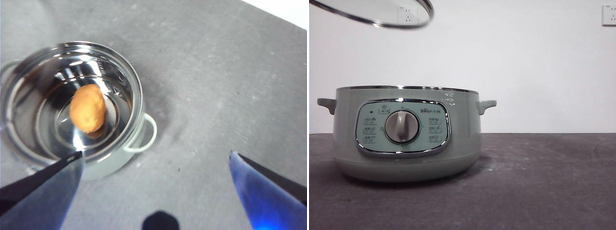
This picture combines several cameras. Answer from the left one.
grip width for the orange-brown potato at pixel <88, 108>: 63 millimeters
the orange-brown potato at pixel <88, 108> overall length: 91 millimeters
